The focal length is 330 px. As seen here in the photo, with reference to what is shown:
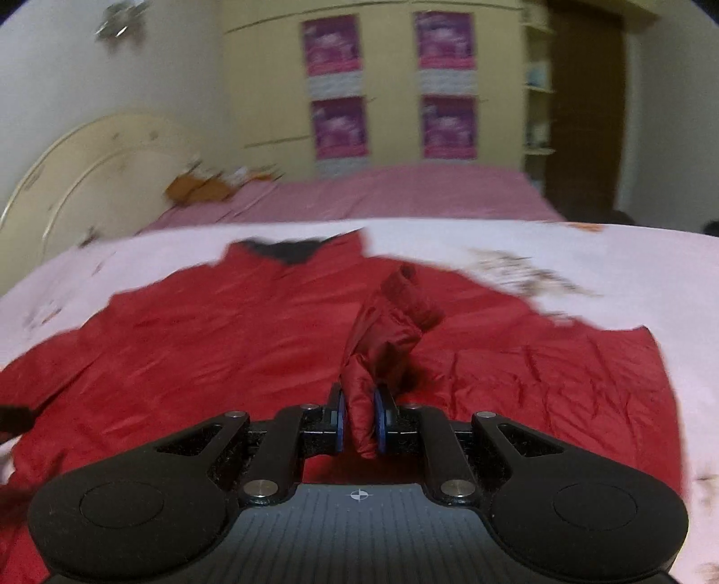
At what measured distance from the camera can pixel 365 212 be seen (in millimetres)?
1296

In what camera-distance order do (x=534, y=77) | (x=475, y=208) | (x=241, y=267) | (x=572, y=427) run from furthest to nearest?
(x=534, y=77) > (x=475, y=208) > (x=241, y=267) > (x=572, y=427)

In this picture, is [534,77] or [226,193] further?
[534,77]

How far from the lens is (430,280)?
35.3 cm

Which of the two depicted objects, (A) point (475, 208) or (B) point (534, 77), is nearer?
(A) point (475, 208)

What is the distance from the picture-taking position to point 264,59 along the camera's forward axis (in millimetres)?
1813

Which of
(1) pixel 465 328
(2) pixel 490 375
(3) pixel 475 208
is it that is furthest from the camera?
(3) pixel 475 208

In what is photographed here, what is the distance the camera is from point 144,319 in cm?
32.6

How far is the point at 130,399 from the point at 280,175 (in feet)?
8.074

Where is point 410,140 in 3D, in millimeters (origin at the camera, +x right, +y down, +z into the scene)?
(327, -1198, 2116)

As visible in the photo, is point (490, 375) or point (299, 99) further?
point (299, 99)

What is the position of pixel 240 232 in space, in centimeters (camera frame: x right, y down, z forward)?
(-21.3, -14.2, 54.9)

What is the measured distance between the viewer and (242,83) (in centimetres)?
193.3

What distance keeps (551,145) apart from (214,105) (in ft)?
8.730

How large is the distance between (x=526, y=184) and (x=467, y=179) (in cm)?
30.9

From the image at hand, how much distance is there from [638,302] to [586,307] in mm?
89

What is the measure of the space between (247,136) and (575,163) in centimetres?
275.8

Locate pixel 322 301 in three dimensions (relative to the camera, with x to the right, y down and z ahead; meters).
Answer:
(-0.039, -0.012, 0.325)

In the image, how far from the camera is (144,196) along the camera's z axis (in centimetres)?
136.4

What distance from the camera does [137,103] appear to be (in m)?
1.184

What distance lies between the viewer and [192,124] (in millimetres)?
1634

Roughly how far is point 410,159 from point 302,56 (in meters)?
1.086

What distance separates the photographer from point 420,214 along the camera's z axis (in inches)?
48.37
